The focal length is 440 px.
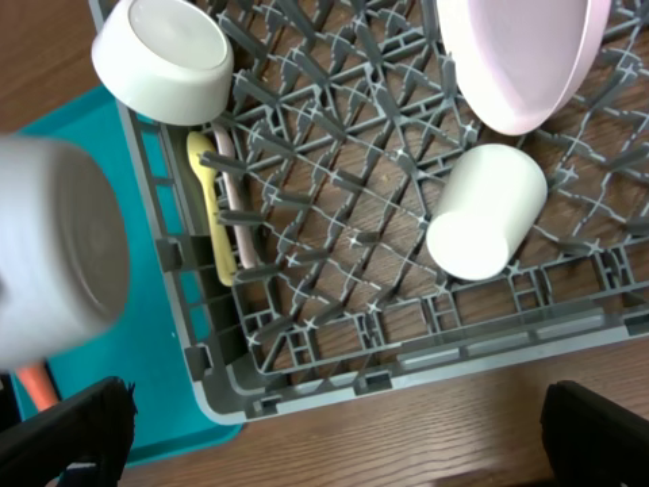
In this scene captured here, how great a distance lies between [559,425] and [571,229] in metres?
0.323

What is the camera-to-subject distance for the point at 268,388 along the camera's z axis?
407mm

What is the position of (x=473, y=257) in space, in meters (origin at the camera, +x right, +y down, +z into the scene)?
(0.100, 0.009, 0.291)

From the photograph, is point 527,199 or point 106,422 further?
point 527,199

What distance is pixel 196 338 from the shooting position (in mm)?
381

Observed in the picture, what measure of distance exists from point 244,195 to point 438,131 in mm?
196

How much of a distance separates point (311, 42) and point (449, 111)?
15.0cm

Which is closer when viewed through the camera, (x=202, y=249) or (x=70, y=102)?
(x=202, y=249)

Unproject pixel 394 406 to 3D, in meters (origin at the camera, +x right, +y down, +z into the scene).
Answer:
(0.067, 0.157, 0.422)

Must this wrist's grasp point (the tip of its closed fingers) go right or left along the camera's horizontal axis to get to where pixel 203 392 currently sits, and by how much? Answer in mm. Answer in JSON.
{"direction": "left", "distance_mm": 103}

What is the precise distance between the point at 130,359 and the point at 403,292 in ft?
1.059

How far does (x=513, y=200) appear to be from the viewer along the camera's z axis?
0.291 meters

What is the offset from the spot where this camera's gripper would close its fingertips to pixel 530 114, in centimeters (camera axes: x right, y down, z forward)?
(13.3, -11.9, 18.8)

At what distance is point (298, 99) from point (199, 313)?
0.227 metres

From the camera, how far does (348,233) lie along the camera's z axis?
16.55 inches

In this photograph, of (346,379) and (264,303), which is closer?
(346,379)

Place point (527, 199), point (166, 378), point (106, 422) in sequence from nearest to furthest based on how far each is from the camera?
point (106, 422) < point (527, 199) < point (166, 378)

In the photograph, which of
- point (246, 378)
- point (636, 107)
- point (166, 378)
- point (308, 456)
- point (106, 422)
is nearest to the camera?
point (106, 422)

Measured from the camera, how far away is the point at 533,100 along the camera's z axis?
0.286 metres

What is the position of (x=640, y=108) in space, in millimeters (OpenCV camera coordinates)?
(255, -109, 344)

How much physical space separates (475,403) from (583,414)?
351 millimetres

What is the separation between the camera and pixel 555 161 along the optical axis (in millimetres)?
364

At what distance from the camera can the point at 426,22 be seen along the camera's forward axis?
1.239ft

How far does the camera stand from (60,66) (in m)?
0.532

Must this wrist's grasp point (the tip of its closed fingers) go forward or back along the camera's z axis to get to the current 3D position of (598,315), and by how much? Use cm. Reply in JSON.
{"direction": "forward", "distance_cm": 21.7}

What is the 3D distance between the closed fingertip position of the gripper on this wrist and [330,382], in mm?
279

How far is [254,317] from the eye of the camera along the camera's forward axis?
1.451 feet
